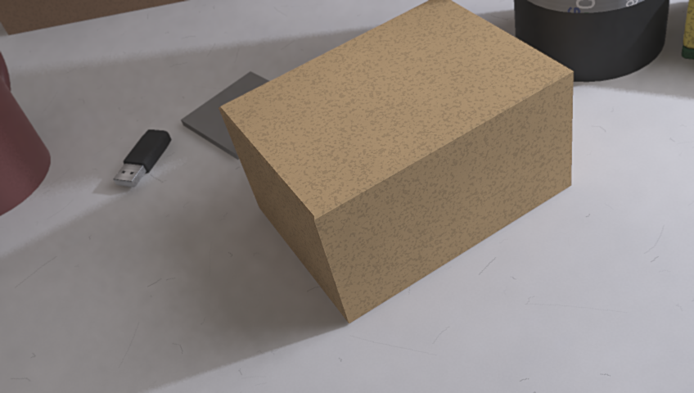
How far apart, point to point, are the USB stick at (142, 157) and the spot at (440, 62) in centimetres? Roughly 17.2 cm in a straight line.
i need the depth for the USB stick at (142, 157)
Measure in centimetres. About 38.4 cm from the camera.
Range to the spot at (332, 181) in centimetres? Around 26.1 cm.
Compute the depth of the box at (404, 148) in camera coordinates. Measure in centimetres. Estimated at 26.5 cm.
